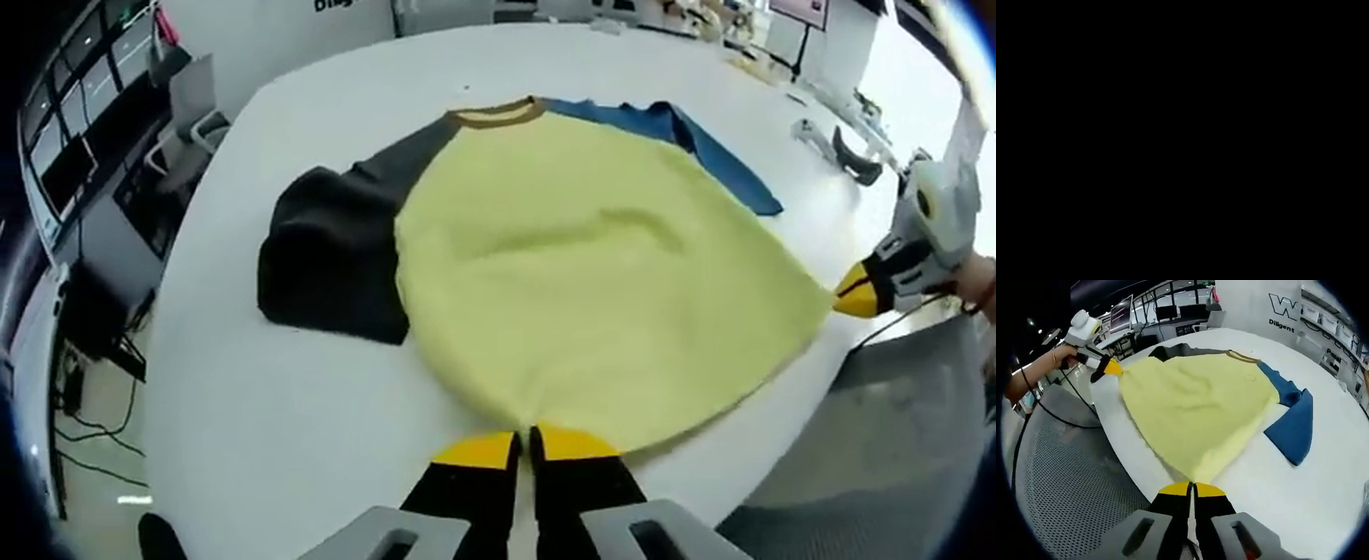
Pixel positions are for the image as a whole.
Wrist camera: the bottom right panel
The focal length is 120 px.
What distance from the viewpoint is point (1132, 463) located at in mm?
174

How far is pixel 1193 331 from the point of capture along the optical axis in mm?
1826

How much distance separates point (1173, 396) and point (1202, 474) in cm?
17.0

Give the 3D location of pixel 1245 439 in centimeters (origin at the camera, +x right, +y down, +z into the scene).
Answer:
(8.5, 2.1, 17.4)

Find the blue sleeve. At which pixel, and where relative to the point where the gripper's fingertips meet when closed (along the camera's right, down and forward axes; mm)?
(1293, 425), offset (191, -55, 49)

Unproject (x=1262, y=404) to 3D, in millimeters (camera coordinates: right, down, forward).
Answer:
(147, -43, 214)

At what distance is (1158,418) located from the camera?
0.219 meters

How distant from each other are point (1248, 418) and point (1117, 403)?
0.298 metres

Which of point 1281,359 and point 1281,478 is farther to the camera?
point 1281,359

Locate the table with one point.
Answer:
[1322, 484]

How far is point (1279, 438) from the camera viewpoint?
16.9 cm

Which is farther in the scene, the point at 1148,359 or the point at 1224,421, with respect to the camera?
the point at 1148,359

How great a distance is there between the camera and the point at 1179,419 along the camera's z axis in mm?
211

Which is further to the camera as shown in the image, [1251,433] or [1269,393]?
[1269,393]

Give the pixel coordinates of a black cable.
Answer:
(1051, 414)

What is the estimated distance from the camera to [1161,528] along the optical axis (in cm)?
4.6

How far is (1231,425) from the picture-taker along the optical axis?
0.189 m

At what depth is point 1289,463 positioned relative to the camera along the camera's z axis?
0.142m

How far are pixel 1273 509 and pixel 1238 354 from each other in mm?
462

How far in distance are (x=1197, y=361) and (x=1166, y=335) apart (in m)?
2.128
